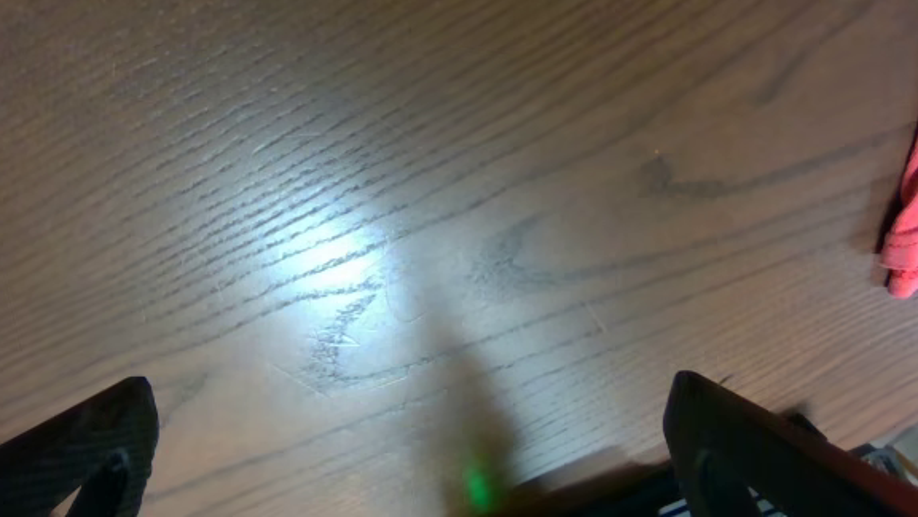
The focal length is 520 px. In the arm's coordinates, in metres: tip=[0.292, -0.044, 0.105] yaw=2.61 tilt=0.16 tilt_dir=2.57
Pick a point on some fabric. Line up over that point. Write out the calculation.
Fabric: pixel (901, 248)
Where the gripper would land: (360, 190)
Gap right in the picture: about 0.251 m
Gap up in the picture: about -0.039 m
Picture right, in the arm's axes = (cos(yaw), sin(yaw)) = (cos(2.61), sin(2.61)) = (-0.862, 0.507)
Picture up, in the arm's axes = (-sin(yaw), cos(yaw)) = (-0.507, -0.862)
Move = gap right * picture right + gap up * picture up = 0.251 * (-0.862, 0.507) + (-0.039) * (-0.507, -0.862) = (-0.197, 0.161) m
New position = tip + move = (0.292, -0.044) + (-0.197, 0.161) = (0.095, 0.117) m
Length of the move = sqrt((-0.197)^2 + 0.161^2) = 0.254 m
Lined up to begin with (within 0.02 m)? 0.254 >= 0.02, so no
